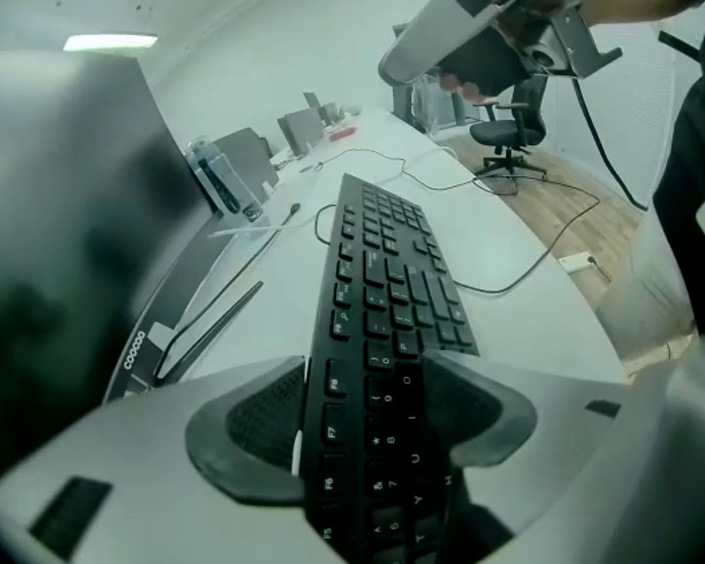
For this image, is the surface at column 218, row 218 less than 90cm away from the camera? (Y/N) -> Y
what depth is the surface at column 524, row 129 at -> around 96.0cm
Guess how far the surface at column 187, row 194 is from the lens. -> around 27.8cm
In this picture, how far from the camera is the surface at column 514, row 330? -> around 15.7cm
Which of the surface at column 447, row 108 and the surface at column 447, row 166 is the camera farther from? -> the surface at column 447, row 108
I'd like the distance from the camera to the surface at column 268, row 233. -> around 42.1cm
